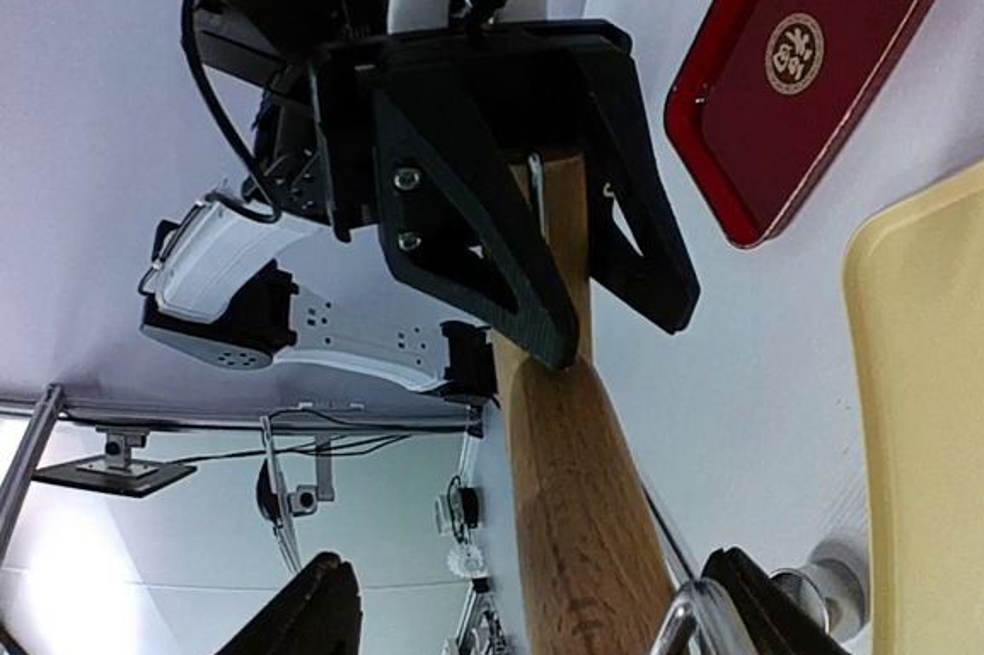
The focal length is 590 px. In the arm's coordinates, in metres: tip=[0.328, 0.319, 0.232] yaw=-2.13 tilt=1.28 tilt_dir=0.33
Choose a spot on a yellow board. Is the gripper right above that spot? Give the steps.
Yellow board: pixel (967, 278)
Where the gripper would land: (546, 577)
Offset right in the picture ≈ -0.039 m (as if seen from straight overhead; perspective puts the point's pixel right of the landing spot)
Offset up in the picture ≈ 0.076 m
Picture right, in the arm's axes = (cos(yaw), sin(yaw)) = (cos(-2.13), sin(-2.13)) = (-0.531, -0.848)
Picture up, in the arm's axes = (-sin(yaw), cos(yaw)) = (0.848, -0.531)
Move = offset right × picture right + offset up × picture up = -0.039 × (-0.531, -0.848) + 0.076 × (0.848, -0.531) = (0.085, -0.007) m
Goal = tip + move = (0.328, 0.319) + (0.085, -0.007) = (0.413, 0.312) m
Distance to move = √(0.085² + (-0.007)²) = 0.085 m
Lined up (within 0.02 m)? 0.085 ≥ 0.02, so no
